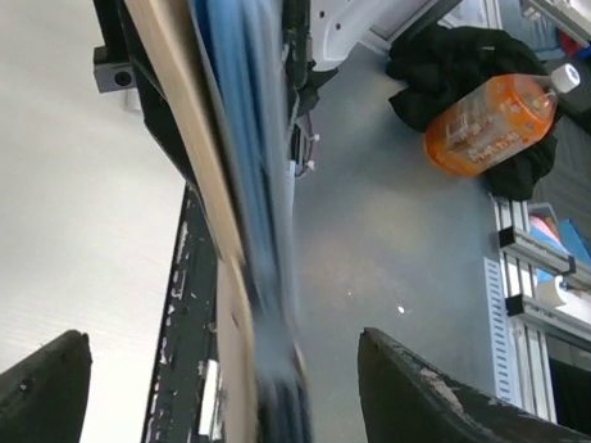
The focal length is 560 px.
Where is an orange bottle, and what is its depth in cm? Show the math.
Pixel: (501, 118)
Edge pixels: (485, 83), (522, 149)
Span in the image = sqrt((522 - 485)^2 + (149 - 83)^2) = 76 px
Real span ≈ 10.2 cm
Distance = focal length * real span / span in the image = 560 * 10.2 / 76 = 75.2 cm
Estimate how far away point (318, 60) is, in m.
0.507
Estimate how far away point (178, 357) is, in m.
0.512
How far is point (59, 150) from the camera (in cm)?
52.3
